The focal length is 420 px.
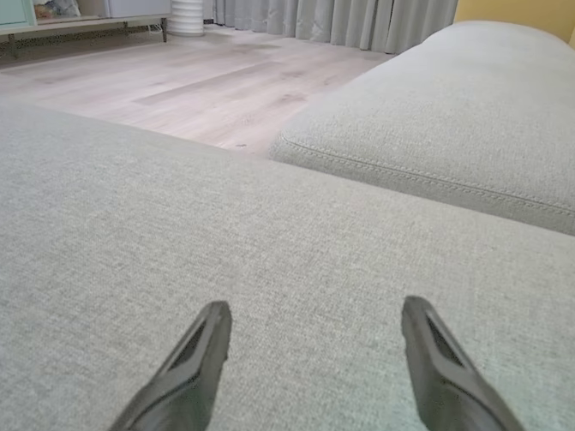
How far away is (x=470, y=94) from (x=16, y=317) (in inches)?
24.56

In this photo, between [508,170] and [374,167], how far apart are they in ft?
0.449

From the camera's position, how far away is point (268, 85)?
2.195 m

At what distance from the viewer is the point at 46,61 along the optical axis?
227.6cm

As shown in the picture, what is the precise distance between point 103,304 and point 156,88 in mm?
1963

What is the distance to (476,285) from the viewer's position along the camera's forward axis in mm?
186

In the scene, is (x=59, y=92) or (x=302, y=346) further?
(x=59, y=92)

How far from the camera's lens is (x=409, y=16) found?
3.301 meters

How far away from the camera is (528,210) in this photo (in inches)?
16.17

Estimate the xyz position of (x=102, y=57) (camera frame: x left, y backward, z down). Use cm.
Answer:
(97.4, -242.0, -82.1)

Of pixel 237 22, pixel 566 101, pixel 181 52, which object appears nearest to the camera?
pixel 566 101

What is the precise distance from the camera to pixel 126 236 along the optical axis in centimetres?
20.1

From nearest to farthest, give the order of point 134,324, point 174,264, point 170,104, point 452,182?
point 134,324 → point 174,264 → point 452,182 → point 170,104

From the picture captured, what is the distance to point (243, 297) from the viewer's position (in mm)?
165

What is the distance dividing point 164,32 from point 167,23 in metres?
0.166

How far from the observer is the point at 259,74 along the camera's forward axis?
2.384 meters

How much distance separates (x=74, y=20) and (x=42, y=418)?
2655 mm

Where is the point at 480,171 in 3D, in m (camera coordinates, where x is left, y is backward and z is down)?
(-0.199, -0.438, -0.045)

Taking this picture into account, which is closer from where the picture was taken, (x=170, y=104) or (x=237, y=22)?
(x=170, y=104)

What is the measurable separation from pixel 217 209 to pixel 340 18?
3617mm

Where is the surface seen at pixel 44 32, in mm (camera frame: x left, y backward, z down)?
(1373, -2607, -1021)

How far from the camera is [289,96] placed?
2.028 metres

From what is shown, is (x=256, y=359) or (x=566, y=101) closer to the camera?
(x=256, y=359)
